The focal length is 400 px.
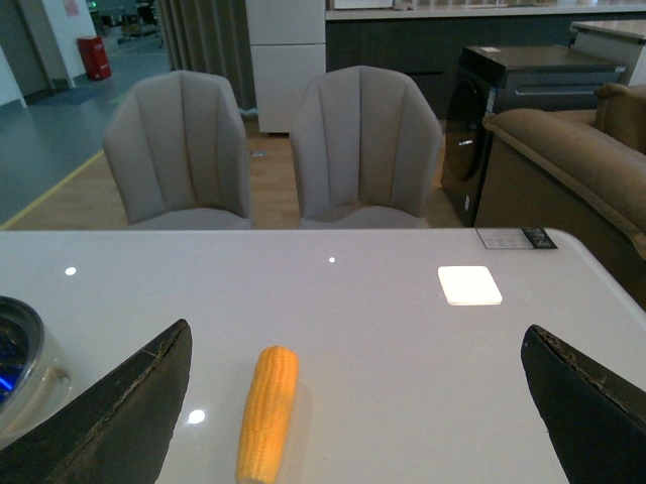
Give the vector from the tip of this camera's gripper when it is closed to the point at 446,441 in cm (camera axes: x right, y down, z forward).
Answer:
(12.8, 19.2, 34.0)

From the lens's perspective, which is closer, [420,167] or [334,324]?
[334,324]

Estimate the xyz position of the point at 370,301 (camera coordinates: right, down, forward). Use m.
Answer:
(0.077, 0.089, 0.649)

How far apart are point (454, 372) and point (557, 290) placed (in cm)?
28.1

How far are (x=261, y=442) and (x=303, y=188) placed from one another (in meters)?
0.992

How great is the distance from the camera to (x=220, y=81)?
3.928ft

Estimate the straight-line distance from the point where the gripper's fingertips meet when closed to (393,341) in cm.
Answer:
49.3

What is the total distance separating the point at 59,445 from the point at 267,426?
14.66 inches

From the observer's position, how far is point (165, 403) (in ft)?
0.280

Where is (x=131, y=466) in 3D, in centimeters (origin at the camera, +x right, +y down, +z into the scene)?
(-3.6, 4.1, 7.5)

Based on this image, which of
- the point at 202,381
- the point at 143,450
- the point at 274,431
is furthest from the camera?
the point at 202,381

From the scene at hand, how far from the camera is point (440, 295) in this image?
66.0 cm

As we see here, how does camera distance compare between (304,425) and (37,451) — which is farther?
(304,425)

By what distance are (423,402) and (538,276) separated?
0.367 metres

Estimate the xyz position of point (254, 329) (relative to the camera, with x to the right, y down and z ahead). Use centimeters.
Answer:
(-10.1, 12.2, 59.5)

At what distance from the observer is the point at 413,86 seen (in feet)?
3.769

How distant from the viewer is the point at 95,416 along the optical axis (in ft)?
0.220

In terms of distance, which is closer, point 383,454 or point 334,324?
point 383,454

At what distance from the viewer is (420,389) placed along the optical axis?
1.636ft

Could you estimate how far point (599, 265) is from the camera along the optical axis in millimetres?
730

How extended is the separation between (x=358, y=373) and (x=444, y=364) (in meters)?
0.117

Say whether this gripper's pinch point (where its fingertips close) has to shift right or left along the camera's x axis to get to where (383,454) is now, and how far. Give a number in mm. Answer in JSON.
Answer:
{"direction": "right", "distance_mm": 56}

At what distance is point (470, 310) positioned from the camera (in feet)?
2.068

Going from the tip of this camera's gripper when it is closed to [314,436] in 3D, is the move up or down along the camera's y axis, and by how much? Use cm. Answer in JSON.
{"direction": "down", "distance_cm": 18.6}

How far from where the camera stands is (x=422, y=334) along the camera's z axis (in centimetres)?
58.5

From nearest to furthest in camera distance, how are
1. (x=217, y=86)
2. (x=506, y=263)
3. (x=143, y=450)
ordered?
(x=143, y=450) → (x=506, y=263) → (x=217, y=86)

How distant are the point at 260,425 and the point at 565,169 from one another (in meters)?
1.214
